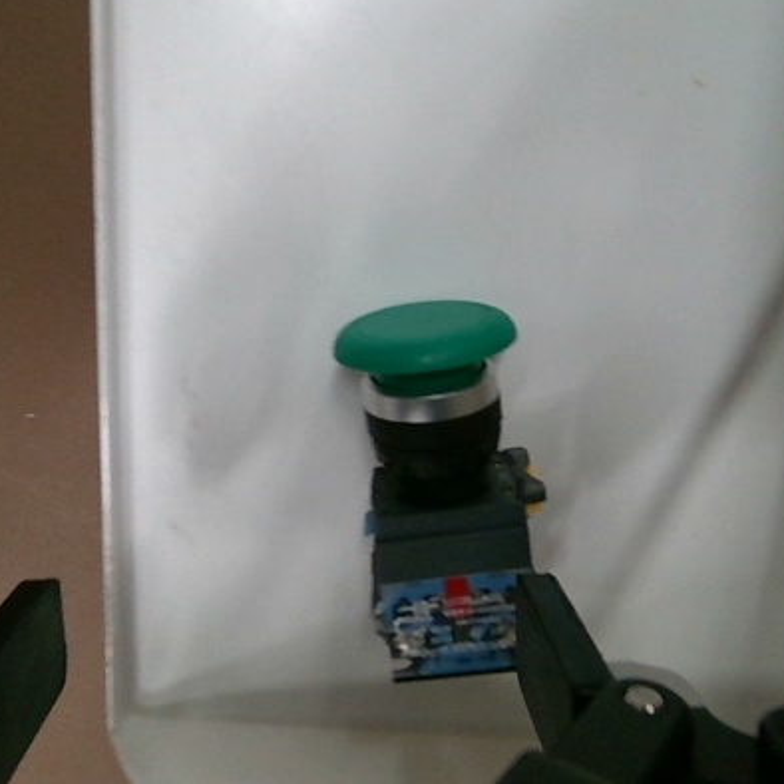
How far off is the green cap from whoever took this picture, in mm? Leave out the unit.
156

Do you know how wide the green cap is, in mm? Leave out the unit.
36

